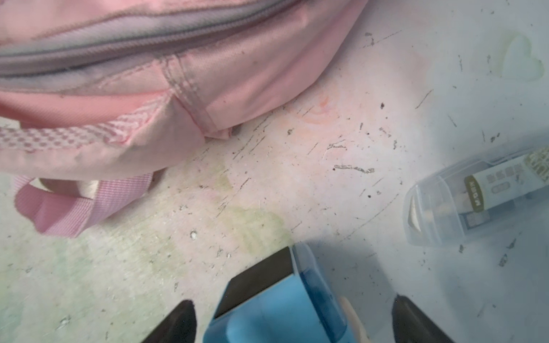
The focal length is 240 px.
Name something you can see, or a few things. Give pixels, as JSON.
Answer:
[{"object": "small blue box", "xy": [274, 334]}]

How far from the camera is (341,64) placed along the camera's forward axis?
6.48 inches

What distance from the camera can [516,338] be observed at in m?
0.159

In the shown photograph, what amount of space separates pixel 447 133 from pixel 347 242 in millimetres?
101

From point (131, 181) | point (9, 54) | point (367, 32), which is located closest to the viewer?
point (9, 54)

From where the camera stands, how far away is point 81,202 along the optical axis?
15.0 centimetres

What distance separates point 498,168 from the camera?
14.5 centimetres

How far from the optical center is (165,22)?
0.090m

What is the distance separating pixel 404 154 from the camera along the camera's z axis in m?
0.163

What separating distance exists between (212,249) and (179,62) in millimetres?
106

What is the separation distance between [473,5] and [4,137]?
273mm

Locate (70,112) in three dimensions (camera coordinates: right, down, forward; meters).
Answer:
(-0.081, -0.022, 0.103)

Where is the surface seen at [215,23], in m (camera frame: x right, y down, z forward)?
(-0.022, -0.052, 0.094)

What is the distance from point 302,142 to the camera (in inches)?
6.38

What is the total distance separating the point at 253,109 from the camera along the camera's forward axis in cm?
13.5

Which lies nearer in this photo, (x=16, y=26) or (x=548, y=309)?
(x=16, y=26)

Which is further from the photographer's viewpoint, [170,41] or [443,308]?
[443,308]
